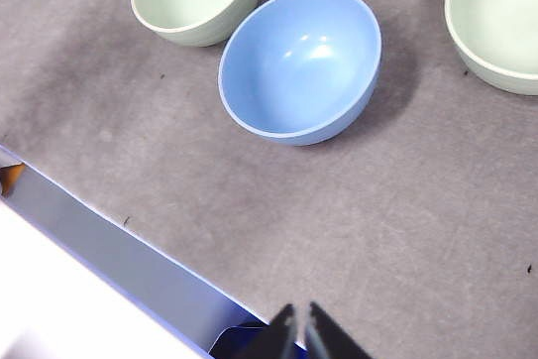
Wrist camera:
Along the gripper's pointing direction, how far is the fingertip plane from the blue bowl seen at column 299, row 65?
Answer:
328 millimetres
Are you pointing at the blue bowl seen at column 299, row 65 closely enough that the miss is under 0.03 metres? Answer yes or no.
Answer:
no
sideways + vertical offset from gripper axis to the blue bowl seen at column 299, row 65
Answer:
left 1 millimetre, then up 63 millimetres
